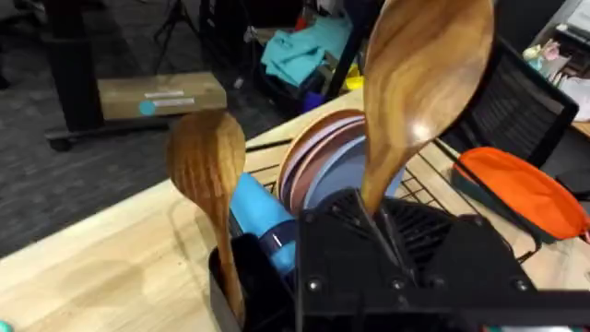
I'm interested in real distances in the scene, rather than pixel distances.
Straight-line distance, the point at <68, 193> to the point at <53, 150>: 0.26 meters.
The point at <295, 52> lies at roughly 1.89 meters from the camera.
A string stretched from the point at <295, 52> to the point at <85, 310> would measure 1.75 meters.
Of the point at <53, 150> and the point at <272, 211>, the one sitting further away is the point at <53, 150>.
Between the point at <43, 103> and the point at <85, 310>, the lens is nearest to the point at <85, 310>.
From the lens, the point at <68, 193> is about 1.36 meters away.
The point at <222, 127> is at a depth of 0.28 meters.
